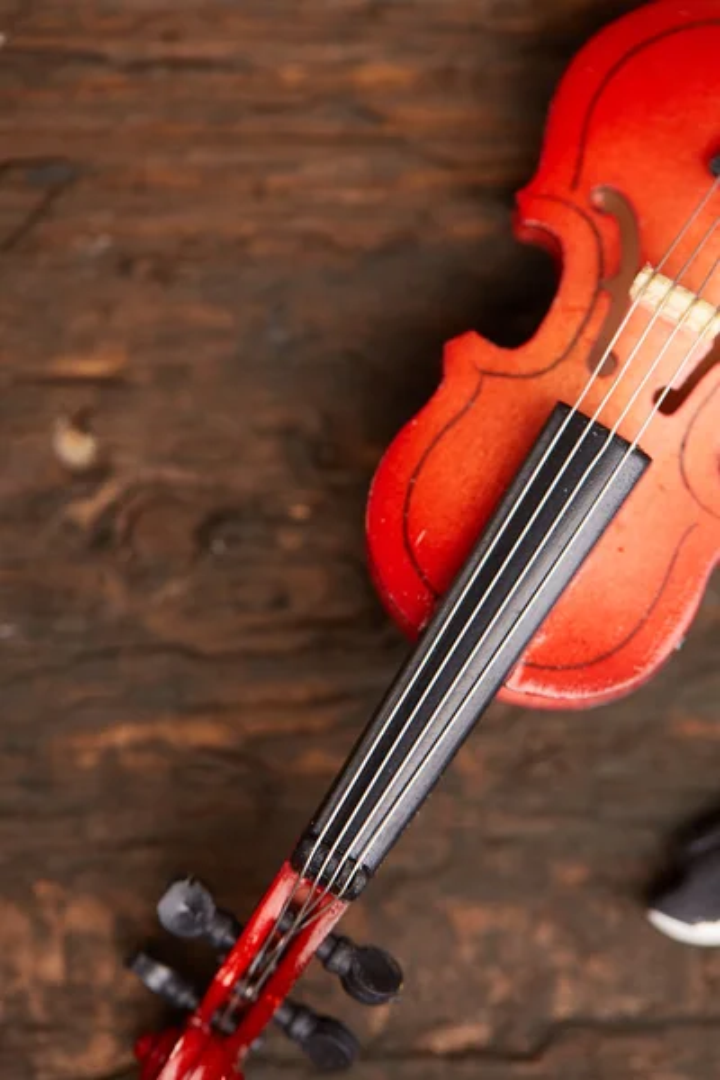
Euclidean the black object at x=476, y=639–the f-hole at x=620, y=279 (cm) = 4
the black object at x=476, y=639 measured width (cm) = 1
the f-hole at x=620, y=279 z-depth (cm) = 18
